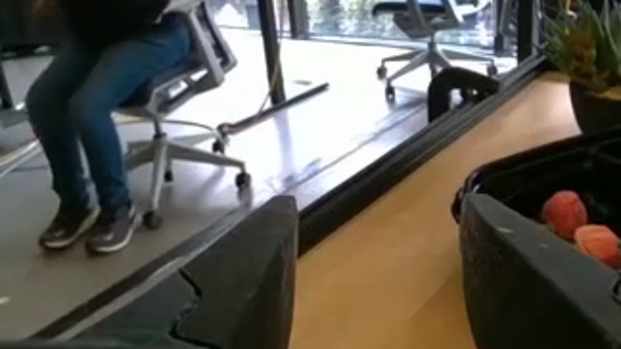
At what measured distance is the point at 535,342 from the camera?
0.077m

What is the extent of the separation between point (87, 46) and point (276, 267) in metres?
2.086

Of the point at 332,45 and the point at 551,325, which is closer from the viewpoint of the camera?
the point at 551,325

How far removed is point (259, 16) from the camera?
3044 mm

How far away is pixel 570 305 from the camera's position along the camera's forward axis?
0.068 m

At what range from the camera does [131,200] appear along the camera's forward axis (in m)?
2.261

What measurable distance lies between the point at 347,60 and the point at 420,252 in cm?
331.9

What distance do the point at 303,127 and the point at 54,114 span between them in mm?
1200

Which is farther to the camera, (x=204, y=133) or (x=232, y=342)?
(x=204, y=133)

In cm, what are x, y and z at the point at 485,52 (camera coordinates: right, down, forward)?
(93.0, -64.8, 322.5)

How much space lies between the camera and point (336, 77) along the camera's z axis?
11.739ft

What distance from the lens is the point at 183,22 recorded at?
2.066 m

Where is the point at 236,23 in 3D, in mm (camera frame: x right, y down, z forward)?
(-430, -878, 3558)

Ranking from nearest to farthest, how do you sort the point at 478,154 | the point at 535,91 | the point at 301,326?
the point at 301,326 → the point at 478,154 → the point at 535,91

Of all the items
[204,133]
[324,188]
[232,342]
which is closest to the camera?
[232,342]

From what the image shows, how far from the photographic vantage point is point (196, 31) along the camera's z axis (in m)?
2.128

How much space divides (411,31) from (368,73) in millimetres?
500

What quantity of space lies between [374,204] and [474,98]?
0.226 meters

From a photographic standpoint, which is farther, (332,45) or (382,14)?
(332,45)

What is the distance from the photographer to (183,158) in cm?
251.9

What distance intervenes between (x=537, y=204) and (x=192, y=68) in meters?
1.889

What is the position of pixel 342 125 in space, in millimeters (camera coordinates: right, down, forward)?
(150, -236, 2938)

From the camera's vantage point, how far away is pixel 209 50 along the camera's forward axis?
7.235 feet
